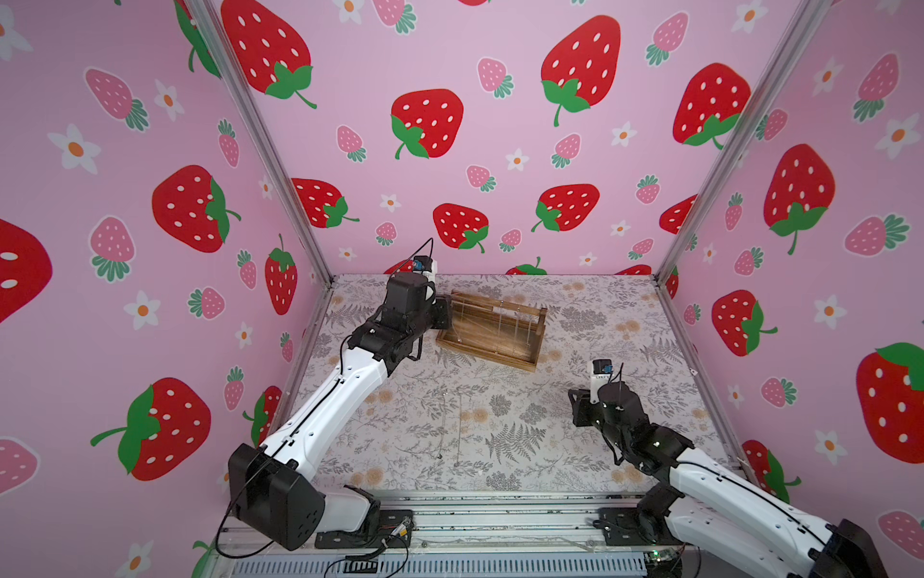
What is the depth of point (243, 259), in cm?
83.6
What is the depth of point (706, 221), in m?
1.051
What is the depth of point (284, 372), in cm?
101.9
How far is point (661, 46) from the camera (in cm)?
76.2
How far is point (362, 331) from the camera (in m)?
0.555
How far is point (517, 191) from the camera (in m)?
1.023
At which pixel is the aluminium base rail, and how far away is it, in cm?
(513, 533), 75.3 cm
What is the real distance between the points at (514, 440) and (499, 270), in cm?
60.3
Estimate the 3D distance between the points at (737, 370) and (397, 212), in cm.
104.5
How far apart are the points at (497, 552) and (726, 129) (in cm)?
113.8
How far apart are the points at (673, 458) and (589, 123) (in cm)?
78.0
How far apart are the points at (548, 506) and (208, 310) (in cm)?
84.6
